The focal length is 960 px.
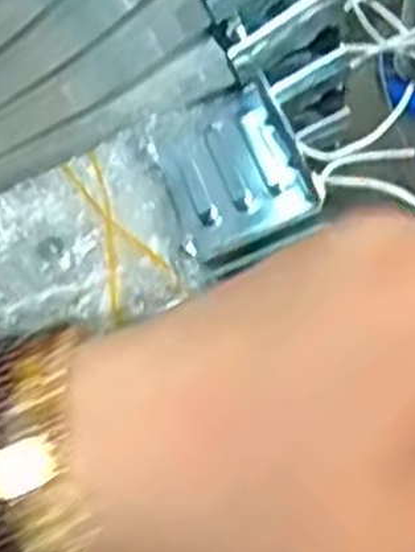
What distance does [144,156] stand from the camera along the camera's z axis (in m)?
0.301

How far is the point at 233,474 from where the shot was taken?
0.158 meters

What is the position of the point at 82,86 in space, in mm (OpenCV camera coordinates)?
(-39, -59, 305)

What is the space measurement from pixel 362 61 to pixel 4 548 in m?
0.267

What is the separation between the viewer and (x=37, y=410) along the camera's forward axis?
17.0 centimetres

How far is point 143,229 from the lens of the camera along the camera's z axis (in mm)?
283

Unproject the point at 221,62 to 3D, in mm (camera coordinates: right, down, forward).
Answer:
(5, -69, 316)

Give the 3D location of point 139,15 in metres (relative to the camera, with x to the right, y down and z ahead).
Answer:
(-0.021, -0.080, 0.300)

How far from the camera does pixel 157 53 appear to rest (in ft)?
1.013

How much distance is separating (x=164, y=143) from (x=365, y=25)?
0.110 meters

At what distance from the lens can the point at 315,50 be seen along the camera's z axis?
1.100ft

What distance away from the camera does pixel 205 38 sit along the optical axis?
0.311 metres

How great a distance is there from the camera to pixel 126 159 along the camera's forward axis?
0.304 m

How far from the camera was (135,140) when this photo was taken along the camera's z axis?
0.306 meters
